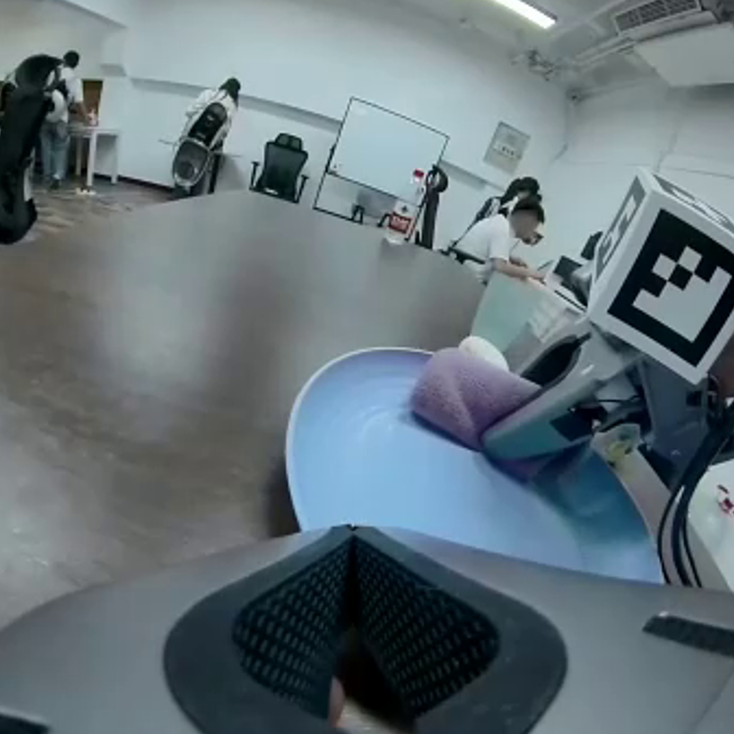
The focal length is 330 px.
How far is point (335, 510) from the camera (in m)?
0.153
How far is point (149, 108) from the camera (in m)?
3.502
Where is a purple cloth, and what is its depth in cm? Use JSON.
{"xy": [464, 396], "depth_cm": 21.8}
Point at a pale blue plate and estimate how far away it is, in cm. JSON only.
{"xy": [361, 462], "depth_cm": 18.7}
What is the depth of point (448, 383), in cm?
22.0
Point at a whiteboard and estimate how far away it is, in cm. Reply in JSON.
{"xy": [381, 147], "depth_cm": 368.9}
